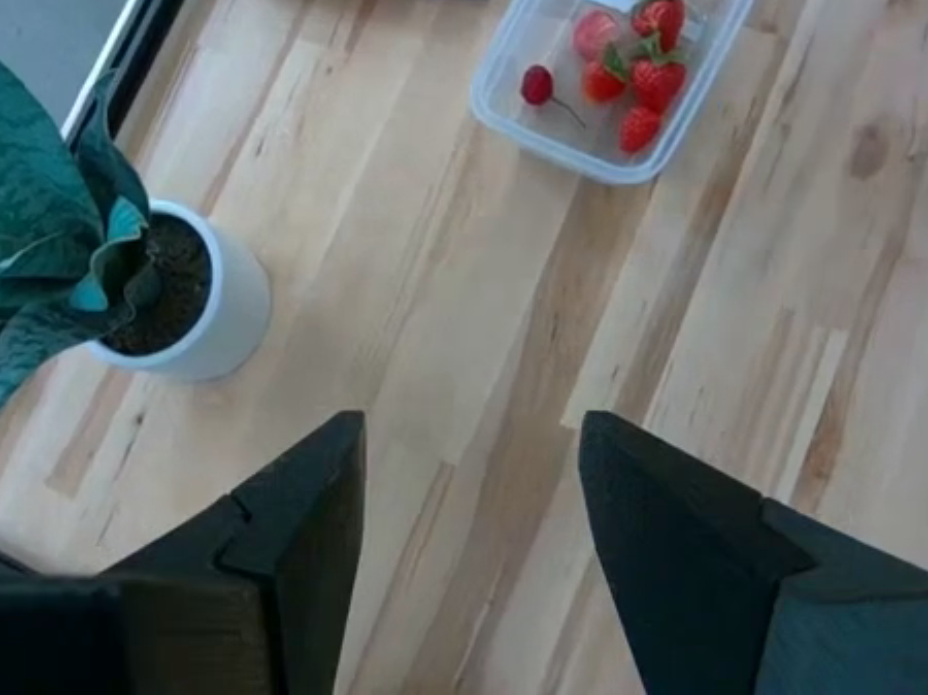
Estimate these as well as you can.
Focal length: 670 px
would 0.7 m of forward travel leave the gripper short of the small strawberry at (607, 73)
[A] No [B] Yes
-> A
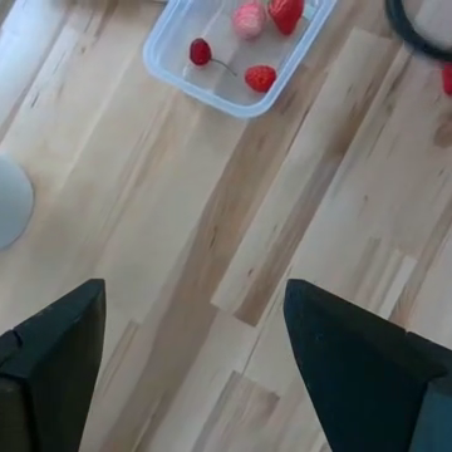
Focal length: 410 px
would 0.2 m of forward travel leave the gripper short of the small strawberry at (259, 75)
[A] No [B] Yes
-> B
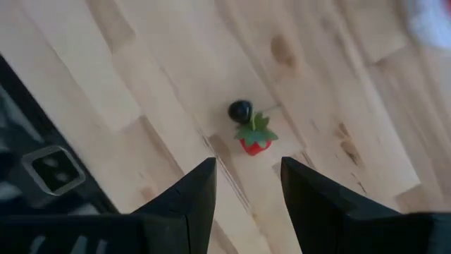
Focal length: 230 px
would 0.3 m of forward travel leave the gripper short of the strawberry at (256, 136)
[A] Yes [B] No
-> B
